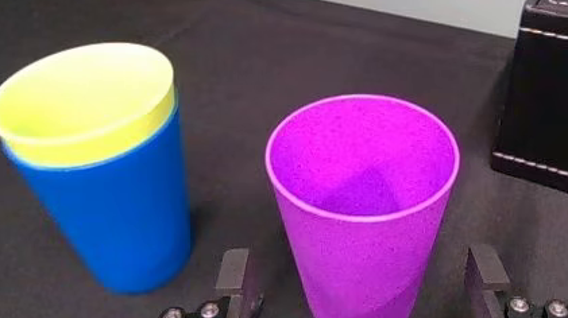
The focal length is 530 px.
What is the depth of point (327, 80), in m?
0.36
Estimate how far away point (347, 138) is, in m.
0.21
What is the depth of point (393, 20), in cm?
42.4
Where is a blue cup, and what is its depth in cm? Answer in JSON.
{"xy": [120, 206], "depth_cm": 19.0}
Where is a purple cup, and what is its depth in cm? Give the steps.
Pixel: (360, 166)
Opposite edges: (312, 311), (383, 96)
Size in the image = sqrt((383 - 312)**2 + (311 - 96)**2) = 226 px
Real size ~ 8.8 cm
Depth = focal length * real size / size in the image = 530 * 8.8 / 226 = 20.6 cm
